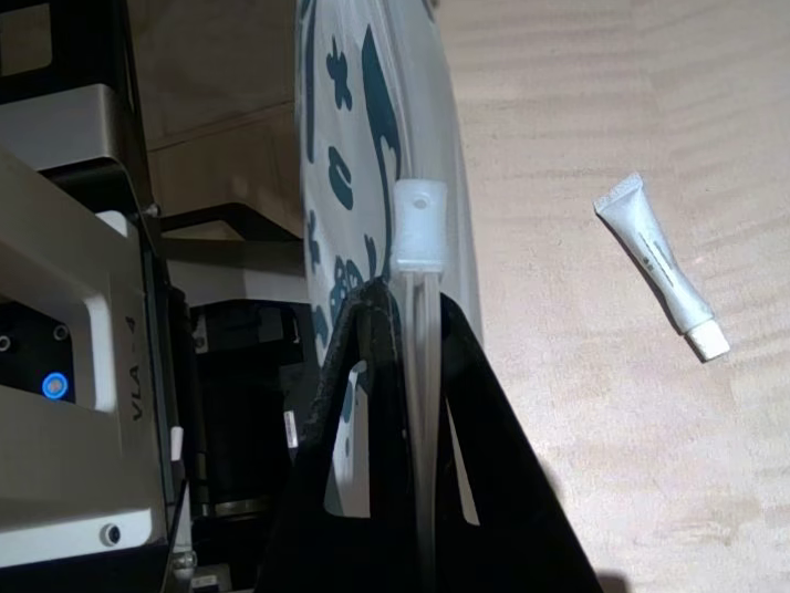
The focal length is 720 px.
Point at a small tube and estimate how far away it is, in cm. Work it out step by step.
Location: (659, 266)
Opposite edges: (614, 187), (707, 362)
Span in pixels = √((707 − 614)² + (362 − 187)²) = 198 px
Real span ≈ 7.3 cm
Distance from the camera = focal length × real span / span in pixels = 720 × 7.3 / 198 = 26.5 cm
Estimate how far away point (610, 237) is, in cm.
27.4
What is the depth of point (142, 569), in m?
0.385
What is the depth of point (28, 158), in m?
0.440
